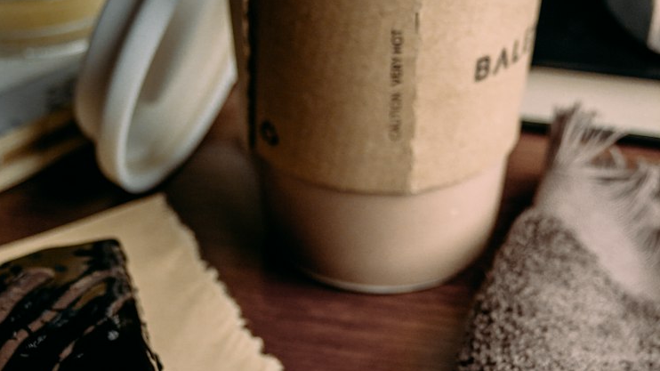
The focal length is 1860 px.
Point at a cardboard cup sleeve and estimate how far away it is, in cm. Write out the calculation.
Pixel: (385, 72)
Endpoints: (241, 77), (527, 67)
Apparent size = sqrt((527 - 241)^2 + (77 - 67)^2) = 286 px
Actual size: about 6.6 cm
Depth = focal length * actual size / apparent size = 1860 * 6.6 / 286 = 42.9 cm
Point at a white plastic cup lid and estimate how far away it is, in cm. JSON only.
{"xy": [160, 45], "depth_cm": 50.1}
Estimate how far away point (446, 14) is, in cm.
42.0
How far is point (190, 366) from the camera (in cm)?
44.5
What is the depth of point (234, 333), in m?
0.455
